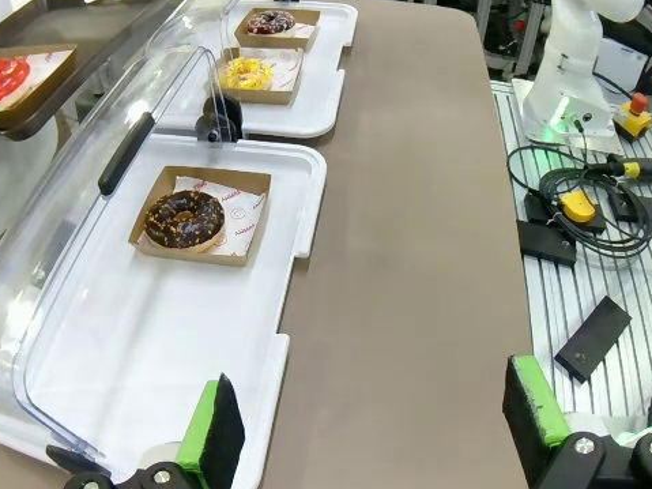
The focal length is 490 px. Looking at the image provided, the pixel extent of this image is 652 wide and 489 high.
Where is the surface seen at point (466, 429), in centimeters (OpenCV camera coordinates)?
(13.2, 17.5, 43.2)

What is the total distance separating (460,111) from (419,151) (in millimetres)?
137

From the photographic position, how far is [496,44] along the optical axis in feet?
7.863

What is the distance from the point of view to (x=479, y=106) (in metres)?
0.760

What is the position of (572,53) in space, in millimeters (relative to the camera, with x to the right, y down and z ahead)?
(479, -369, 827)

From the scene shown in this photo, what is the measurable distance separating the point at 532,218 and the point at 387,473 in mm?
545

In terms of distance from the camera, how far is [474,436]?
42.8cm

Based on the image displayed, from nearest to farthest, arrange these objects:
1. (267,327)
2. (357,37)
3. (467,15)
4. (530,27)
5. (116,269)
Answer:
(267,327) < (116,269) < (357,37) < (467,15) < (530,27)

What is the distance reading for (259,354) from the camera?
47.2cm

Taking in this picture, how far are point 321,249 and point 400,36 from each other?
1.858 feet

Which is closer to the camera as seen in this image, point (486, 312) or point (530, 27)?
point (486, 312)

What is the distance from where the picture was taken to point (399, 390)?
459 millimetres

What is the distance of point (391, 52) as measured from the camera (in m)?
0.864

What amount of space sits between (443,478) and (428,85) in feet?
2.046

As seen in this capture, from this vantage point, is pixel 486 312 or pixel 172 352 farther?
pixel 486 312

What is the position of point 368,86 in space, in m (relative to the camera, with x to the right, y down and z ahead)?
(0.070, -0.261, 0.787)

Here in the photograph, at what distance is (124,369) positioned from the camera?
0.459m

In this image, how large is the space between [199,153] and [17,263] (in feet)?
1.139

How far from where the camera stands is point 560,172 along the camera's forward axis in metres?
0.862

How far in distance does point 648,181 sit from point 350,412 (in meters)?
0.821

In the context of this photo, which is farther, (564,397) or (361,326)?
(564,397)

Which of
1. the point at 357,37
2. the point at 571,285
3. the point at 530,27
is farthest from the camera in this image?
the point at 530,27

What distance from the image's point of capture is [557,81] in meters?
0.882
